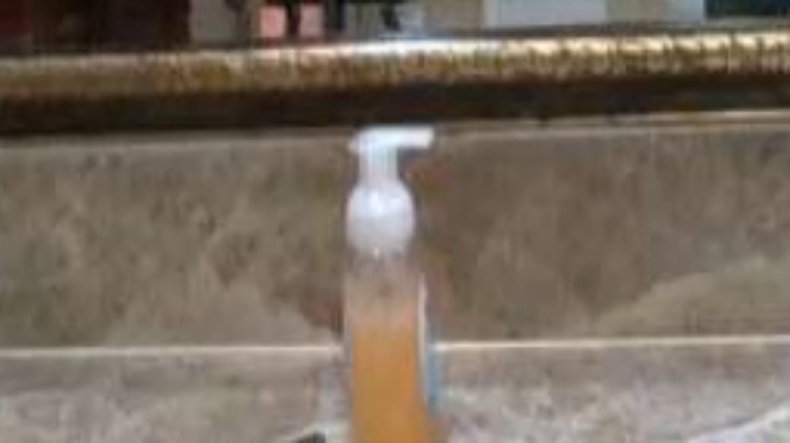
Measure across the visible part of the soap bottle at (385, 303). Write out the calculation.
Physical size ≈ 4.9 cm
Opposite edges: (344, 304), (425, 303)
Size in pixels = √((425 − 344)² + (304 − 303)²) = 81 px
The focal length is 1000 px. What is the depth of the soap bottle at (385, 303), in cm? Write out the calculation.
Depth = focal length × physical size / size in pixels = 1000 × 4.9 / 81 = 60.5 cm
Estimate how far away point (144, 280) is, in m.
0.753
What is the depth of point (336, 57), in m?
0.703
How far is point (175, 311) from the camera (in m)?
0.756
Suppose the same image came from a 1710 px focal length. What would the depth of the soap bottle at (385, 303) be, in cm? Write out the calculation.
Depth = focal length × physical size / size in pixels = 1710 × 4.9 / 81 = 103.4 cm
